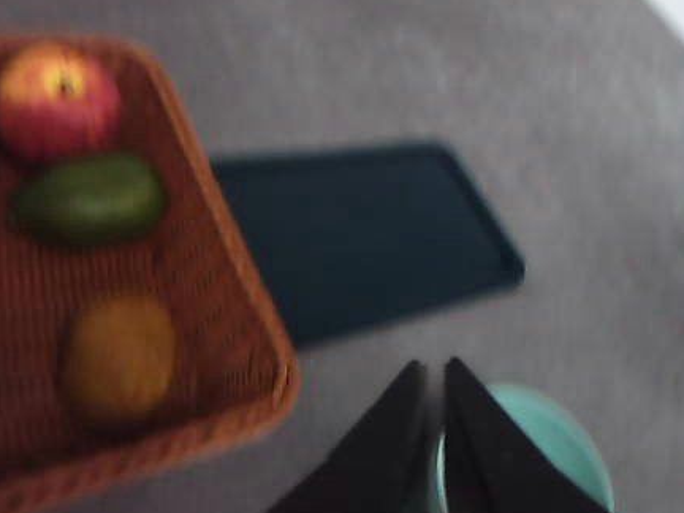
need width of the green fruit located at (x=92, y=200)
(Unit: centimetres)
5.0

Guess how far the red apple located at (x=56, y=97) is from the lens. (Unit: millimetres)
415

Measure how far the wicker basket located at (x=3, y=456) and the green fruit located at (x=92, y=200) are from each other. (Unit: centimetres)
13.8

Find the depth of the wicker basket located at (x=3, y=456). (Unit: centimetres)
35.2

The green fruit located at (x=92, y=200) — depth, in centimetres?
40.7

